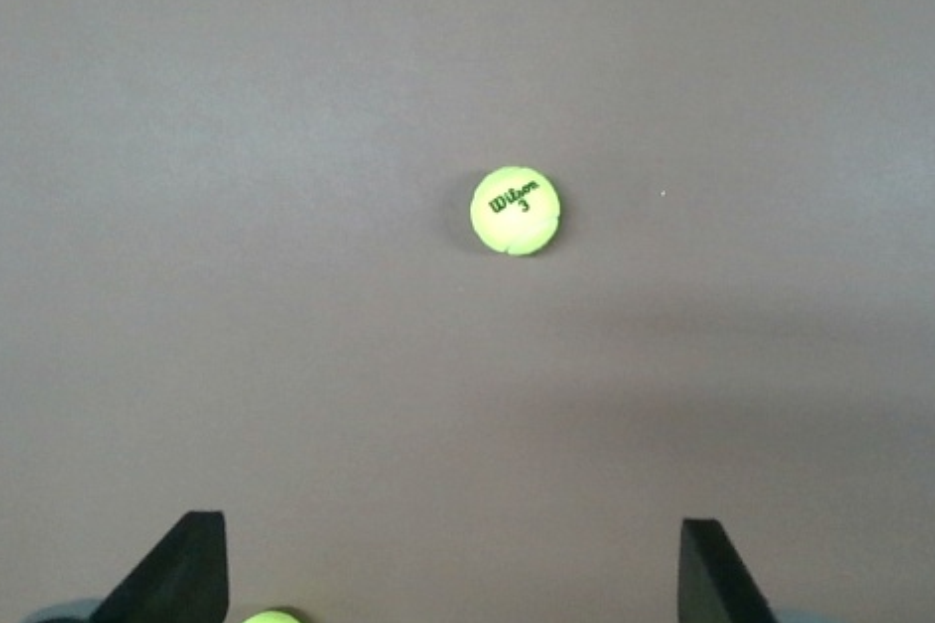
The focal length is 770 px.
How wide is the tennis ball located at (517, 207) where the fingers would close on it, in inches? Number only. 2.6
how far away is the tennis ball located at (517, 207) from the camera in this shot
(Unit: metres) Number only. 0.578
